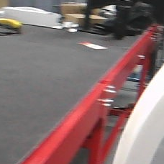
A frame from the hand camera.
Is the spot at (x=91, y=104) nearer than 8 feet to the camera or not? Answer: Yes
Along the viewing direction, how far away is the spot at (x=34, y=25)? Answer: 6.8 feet
Estimate the camera's range to the spot at (x=94, y=40). Answer: 6.0 feet
What distance is there between the spot at (x=91, y=104) and the spot at (x=94, y=40)? Answer: 2.8 feet
